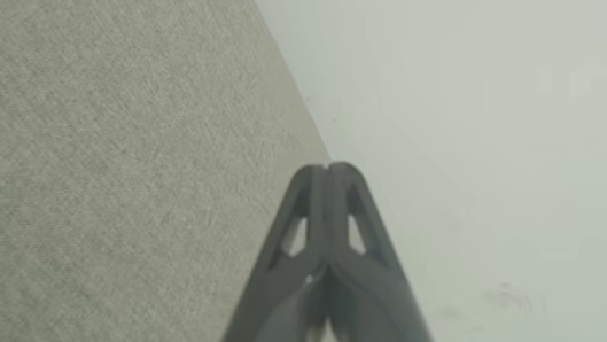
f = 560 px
**Question:** Of the two, point column 591, row 199 and point column 285, row 317, which is closest to the camera?
**Answer:** point column 285, row 317

**Question:** Of the two, point column 94, row 204 and point column 306, row 38, which is closest to the camera?
**Answer:** point column 94, row 204

**Question:** Of the two, point column 59, row 231 and point column 593, row 208, which is closest to the camera?
**Answer:** point column 59, row 231

**Question:** what is distance of point column 302, row 141 to the camera
Measure in m. No need to be exact.
**Answer:** 0.42

**Question:** how far apart point column 306, row 38 and point column 94, row 204
Measure in m. No need to be exact.
**Answer:** 0.46

